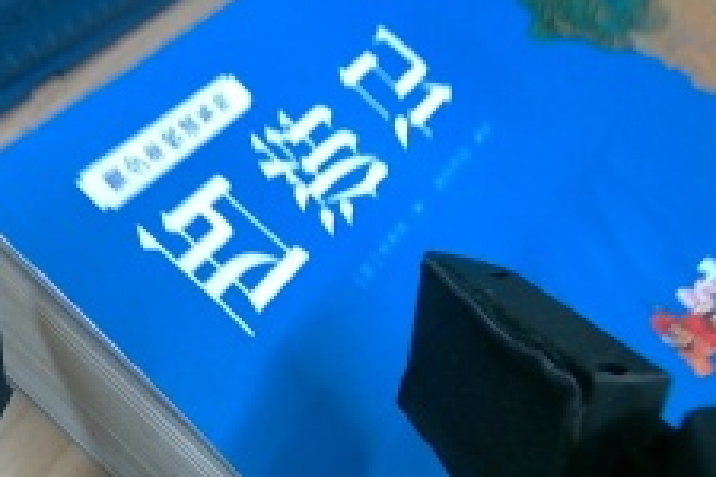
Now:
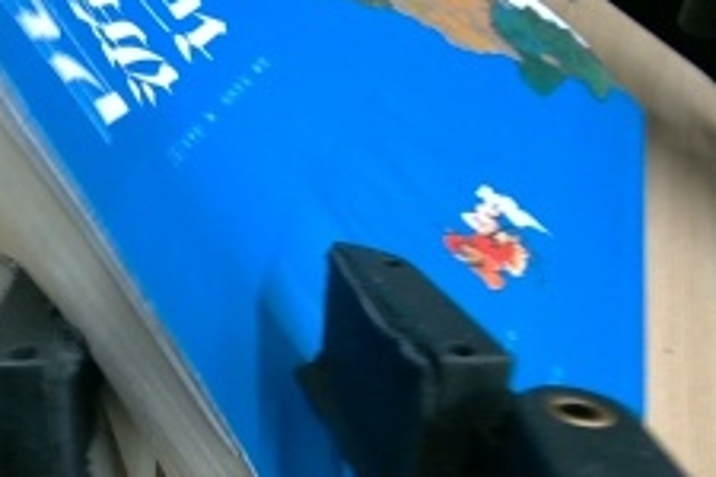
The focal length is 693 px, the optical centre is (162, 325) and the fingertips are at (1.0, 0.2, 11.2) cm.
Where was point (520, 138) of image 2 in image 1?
out of view
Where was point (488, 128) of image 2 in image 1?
out of view
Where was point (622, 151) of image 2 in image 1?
out of view
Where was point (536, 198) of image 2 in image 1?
out of view
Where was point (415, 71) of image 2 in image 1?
[649, 129]
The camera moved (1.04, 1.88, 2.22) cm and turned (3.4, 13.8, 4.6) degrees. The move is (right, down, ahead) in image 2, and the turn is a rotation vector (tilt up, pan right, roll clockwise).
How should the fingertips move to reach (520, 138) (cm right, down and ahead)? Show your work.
Match in image 1: out of view, so can't triangulate
Depth by eye ≈ 19.2 cm
Right of the camera = (x − centre x) × depth ÷ focal length = (520 − 162) × 19.2 ÷ 693 = 9.9 cm
Down from the camera = (y − centre y) × depth ÷ focal length = (138 − 325) × 19.2 ÷ 693 = -5.2 cm
From the fingertips = (right, down, depth) − fingertips = (9.9, -5.2, 19.2) − (1.0, 0.2, 11.2) = (8.9, -5.4, 8.0) cm
Between the fingers? no
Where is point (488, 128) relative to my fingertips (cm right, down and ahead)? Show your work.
Match in image 1: out of view, so can't triangulate
Depth by eye ≈ 18.7 cm
Right of the camera = (x − centre x) × depth ÷ focal length = (488 − 162) × 18.7 ÷ 693 = 8.8 cm
Down from the camera = (y − centre y) × depth ÷ focal length = (128 − 325) × 18.7 ÷ 693 = -5.3 cm
From the fingertips = (right, down, depth) − fingertips = (8.8, -5.3, 18.7) − (1.0, 0.2, 11.2) = (7.8, -5.5, 7.5) cm
Between the fingers? no
